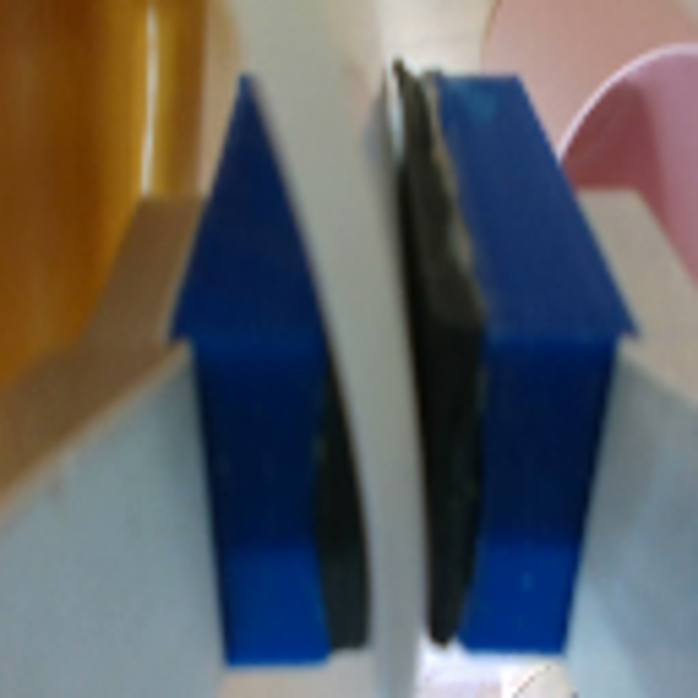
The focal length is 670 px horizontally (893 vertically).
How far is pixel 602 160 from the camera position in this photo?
0.290 metres

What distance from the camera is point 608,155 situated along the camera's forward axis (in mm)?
288

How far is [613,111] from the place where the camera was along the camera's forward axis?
28.0 cm

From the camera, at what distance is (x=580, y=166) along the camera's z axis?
285 millimetres

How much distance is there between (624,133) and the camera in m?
0.284

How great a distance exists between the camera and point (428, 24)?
274mm
